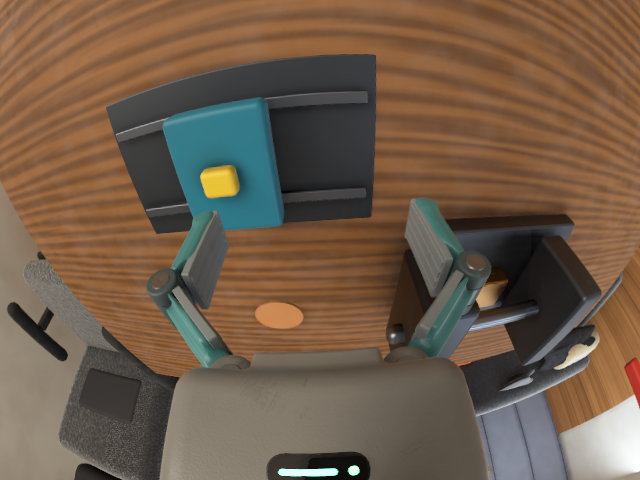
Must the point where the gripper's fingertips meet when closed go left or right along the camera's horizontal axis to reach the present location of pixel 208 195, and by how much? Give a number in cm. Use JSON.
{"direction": "left", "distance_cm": 9.1}

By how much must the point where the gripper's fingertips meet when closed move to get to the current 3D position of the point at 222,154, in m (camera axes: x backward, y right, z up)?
(-0.065, -0.077, 0.060)

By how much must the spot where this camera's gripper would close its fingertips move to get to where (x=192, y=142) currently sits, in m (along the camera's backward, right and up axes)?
(-0.056, -0.101, 0.070)

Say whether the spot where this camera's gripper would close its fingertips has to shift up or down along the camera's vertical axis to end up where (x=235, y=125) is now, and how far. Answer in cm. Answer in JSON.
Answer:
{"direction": "up", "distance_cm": 7.9}

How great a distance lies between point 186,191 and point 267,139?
9.1 cm

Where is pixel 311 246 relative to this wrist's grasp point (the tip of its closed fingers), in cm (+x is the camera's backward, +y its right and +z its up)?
(-19.7, -0.8, -1.7)

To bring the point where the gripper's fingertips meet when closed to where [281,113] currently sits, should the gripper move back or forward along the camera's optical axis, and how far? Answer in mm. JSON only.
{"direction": "forward", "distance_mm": 89}

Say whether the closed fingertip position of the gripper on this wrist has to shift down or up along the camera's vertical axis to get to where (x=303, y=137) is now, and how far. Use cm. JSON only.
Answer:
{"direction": "up", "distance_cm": 8.8}

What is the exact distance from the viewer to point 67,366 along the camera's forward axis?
1347 millimetres

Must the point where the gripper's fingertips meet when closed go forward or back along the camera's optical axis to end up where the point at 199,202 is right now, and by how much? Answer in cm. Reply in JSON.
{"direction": "forward", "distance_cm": 9.4}

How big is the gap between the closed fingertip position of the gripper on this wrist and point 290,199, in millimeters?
147

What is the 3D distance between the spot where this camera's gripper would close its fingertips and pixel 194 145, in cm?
13.4

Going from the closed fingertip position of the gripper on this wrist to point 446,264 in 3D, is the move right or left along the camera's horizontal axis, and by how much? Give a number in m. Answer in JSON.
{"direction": "right", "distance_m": 0.052}

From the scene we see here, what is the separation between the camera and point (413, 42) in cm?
18.1

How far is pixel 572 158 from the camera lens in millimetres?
243

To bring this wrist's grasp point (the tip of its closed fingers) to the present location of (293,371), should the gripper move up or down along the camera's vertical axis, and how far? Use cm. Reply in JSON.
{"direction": "down", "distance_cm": 3.9}

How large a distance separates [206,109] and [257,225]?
11.6 cm

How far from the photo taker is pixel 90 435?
66.6cm

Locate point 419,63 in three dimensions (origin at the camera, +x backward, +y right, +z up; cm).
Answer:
(-19.4, 9.0, 15.9)

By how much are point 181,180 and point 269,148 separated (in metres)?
0.086
